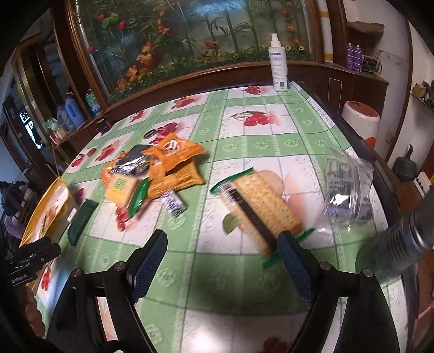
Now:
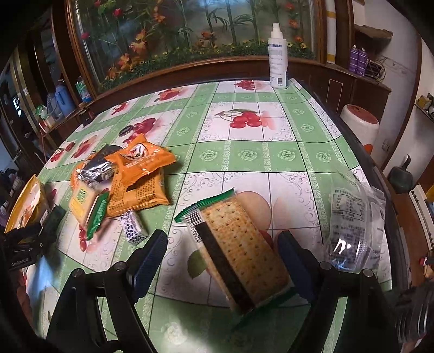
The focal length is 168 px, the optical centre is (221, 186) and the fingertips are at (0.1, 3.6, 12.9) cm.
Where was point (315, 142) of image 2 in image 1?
[314, 133]
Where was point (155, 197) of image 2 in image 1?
[191, 178]
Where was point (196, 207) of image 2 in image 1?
[226, 180]
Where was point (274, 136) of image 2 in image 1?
[281, 130]
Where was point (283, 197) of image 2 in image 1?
[291, 172]
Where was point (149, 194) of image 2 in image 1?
[186, 176]
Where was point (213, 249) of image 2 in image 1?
[244, 205]
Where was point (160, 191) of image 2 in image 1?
[195, 173]
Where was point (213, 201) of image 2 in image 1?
[239, 175]
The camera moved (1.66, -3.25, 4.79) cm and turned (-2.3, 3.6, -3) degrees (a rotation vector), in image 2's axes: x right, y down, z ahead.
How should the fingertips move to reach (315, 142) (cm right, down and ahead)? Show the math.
In image 1: (314, 133)
Lens distortion: too large to triangulate
Depth: about 20.4 cm
Right of the camera: about 13.3 cm
Down from the camera: about -6.3 cm
Offset = (right, down, depth) - fingertips = (13.3, -6.3, 20.4) - (0.1, 3.6, 12.9) = (13.2, -9.9, 7.5) cm
Between the fingers? no
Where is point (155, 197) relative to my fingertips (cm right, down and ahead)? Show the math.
In image 1: (191, 178)
Lens distortion: small
With the camera's turn undone = (191, 178) rotated by (2.3, -3.6, 3) degrees = (181, 169)
Shift in y = 169 - 197 = -28 px
Pixels from centre = 169 - 186 = -17 px
Depth = (focal length * move down - pixels from centre * move ahead) / shift = (168 * (-3.25) - (-17) * 4.79) / (-28) = (-546 - (-81.43)) / (-28) = -464.57 / (-28) = 16.6 cm
Right of the camera: about -7.0 cm
Down from the camera: about 1.1 cm
Offset = (right, down, depth) - fingertips = (-7.0, 1.1, 16.6) - (0.1, 3.6, 12.9) = (-7.1, -2.5, 3.7) cm
Between the fingers? no
